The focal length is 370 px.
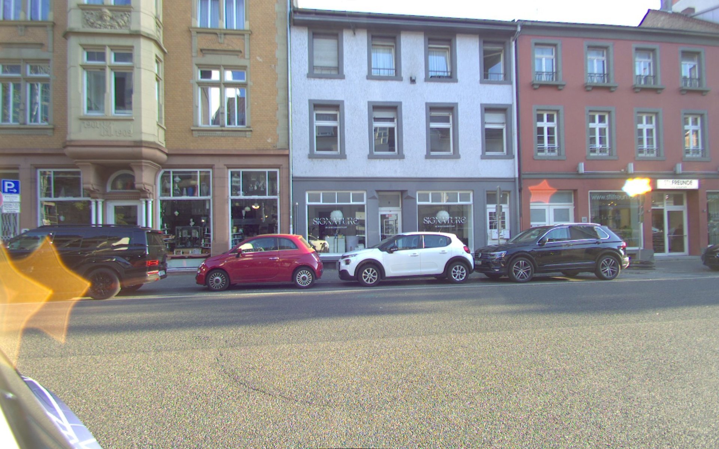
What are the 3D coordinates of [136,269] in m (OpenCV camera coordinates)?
(-5.16, 1.07, 8.85)

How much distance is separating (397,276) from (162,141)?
9829 mm

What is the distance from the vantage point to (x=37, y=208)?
13324 millimetres

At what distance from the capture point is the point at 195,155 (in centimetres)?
1386

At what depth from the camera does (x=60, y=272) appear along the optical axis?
8.44m

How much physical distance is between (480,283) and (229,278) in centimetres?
692

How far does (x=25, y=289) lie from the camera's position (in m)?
8.36

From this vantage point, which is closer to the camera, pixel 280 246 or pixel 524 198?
pixel 280 246

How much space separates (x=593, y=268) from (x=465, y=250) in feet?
12.6

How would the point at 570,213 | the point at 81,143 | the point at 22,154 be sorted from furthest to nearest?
the point at 570,213 > the point at 22,154 > the point at 81,143

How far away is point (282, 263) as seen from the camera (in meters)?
10.0

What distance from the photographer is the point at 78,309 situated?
7.49 meters

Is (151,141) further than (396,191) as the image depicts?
No

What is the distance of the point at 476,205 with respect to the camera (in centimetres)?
1519

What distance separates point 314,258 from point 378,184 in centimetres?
546

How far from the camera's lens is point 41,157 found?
43.3 feet

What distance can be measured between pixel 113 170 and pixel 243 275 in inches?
288

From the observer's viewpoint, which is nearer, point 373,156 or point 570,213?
point 373,156

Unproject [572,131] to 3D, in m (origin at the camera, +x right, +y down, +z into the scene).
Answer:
(9.26, -3.80, 15.83)

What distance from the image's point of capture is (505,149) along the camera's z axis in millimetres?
15657

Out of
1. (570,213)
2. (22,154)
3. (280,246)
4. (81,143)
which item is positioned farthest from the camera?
(570,213)

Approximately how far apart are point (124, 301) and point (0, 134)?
982 centimetres

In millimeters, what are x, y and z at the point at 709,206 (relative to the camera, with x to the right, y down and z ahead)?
(15713, -714, 16492)
